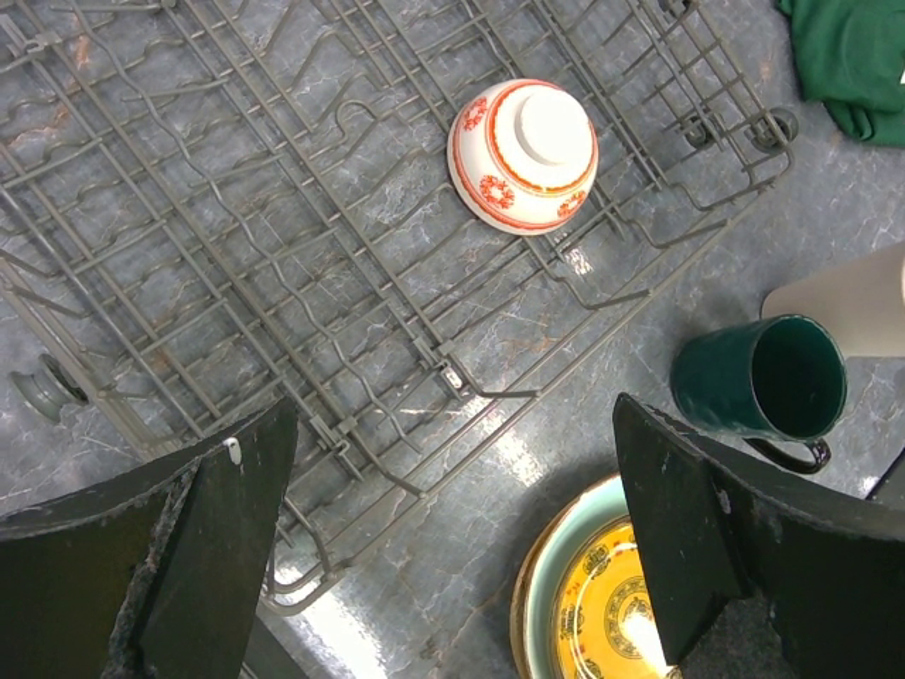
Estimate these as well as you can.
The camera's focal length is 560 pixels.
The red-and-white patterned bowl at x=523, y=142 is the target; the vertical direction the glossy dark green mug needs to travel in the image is up.
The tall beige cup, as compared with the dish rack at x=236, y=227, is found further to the right in the image.
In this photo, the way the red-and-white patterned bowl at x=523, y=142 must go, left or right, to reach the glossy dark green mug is right.
